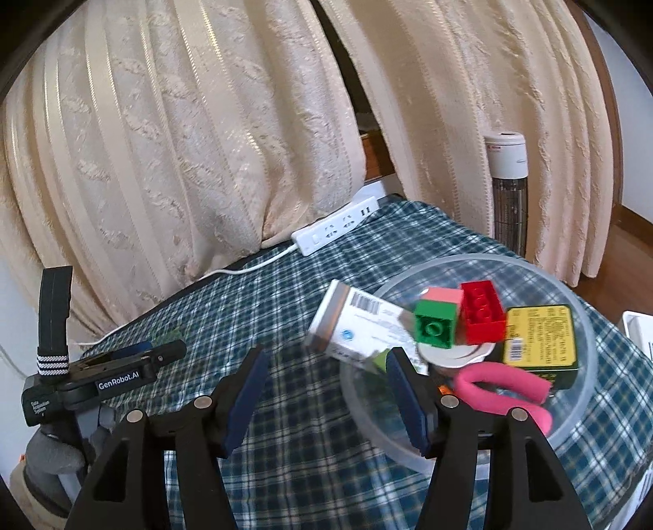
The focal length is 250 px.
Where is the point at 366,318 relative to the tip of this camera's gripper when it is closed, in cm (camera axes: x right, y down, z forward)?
(3.1, -1.0, 7.8)

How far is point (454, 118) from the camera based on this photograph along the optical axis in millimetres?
358

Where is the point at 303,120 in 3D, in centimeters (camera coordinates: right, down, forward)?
(-3.9, -26.6, 33.8)

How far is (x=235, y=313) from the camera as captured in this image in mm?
395

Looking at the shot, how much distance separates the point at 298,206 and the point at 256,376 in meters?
0.450

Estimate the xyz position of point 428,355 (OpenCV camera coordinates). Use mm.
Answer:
(79, 54, 182)

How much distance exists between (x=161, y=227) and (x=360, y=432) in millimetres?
568

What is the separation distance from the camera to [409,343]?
7.76 inches

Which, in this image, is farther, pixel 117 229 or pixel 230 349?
pixel 117 229

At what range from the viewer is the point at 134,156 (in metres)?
0.373

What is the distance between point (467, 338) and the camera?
168 millimetres

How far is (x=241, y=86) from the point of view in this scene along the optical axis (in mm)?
361

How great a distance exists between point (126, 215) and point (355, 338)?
0.591m

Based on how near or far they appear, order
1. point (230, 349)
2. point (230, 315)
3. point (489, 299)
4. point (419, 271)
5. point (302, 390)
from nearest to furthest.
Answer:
point (489, 299)
point (302, 390)
point (419, 271)
point (230, 349)
point (230, 315)

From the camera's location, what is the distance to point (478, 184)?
42.1cm

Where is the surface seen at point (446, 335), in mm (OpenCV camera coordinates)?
(92, 38, 179)

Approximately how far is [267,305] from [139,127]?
48.6 centimetres

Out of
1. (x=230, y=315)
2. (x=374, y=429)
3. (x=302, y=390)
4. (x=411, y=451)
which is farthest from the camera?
(x=230, y=315)

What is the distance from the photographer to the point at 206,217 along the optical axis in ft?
1.420

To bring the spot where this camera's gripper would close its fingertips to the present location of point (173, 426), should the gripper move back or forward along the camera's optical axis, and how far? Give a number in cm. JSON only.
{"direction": "back", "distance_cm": 7.0}

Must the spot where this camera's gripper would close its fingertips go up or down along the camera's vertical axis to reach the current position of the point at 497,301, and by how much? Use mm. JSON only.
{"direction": "up", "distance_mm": 25}

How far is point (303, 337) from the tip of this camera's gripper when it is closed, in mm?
165

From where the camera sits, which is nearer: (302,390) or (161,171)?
(302,390)

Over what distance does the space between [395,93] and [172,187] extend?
528mm

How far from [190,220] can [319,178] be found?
0.977ft

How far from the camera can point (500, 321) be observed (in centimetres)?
15.0

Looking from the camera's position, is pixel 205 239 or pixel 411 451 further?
pixel 205 239
